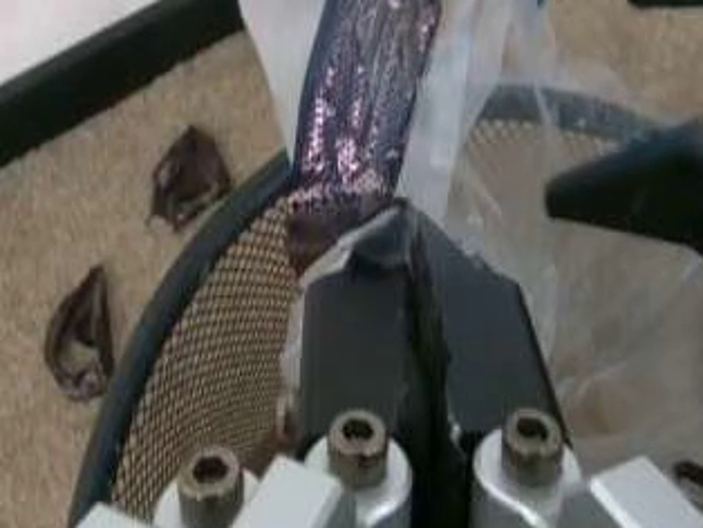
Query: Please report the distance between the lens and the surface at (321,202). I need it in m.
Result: I'd say 0.129 m.
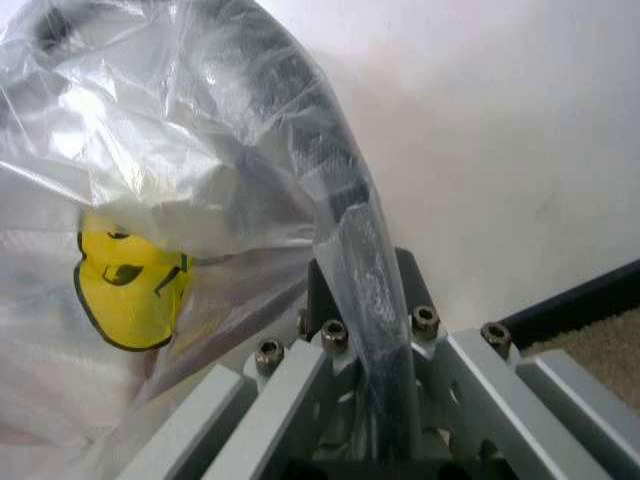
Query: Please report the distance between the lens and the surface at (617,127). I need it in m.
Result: I'd say 0.338 m.
